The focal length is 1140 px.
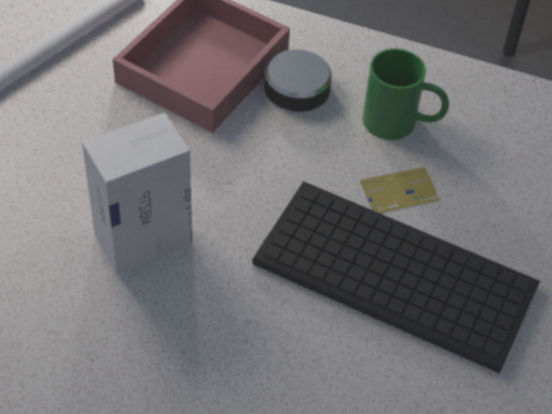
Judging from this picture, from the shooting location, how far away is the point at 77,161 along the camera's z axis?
137.4 centimetres

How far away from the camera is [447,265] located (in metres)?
1.280

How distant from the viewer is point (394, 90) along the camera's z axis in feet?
4.417

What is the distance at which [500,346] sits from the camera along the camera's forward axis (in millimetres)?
1218

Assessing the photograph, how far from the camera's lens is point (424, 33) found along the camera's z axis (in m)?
2.478

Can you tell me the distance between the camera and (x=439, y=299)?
1.252 m

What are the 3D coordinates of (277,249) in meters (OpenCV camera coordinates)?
(0.002, 0.048, 1.285)

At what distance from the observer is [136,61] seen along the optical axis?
1.463 meters

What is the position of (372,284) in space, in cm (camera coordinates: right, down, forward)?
(10.7, 8.6, 126.1)

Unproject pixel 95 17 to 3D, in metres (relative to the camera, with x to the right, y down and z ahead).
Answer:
(-0.235, -0.247, 1.497)

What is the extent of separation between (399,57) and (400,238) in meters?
0.238

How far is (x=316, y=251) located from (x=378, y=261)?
7.1 cm

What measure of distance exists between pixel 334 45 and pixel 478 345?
0.492 meters

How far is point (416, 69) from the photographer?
1.388 metres

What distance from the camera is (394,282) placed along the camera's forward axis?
4.144 feet

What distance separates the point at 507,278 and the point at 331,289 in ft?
0.659
